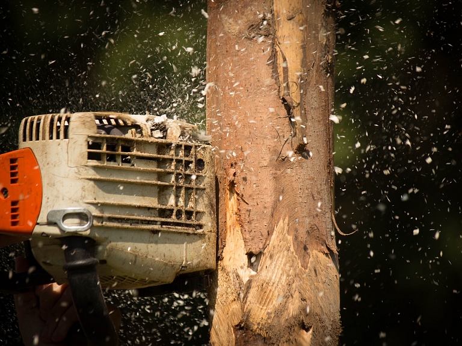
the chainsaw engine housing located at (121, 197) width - 0.20 metres
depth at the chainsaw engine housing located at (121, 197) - 0.70 metres
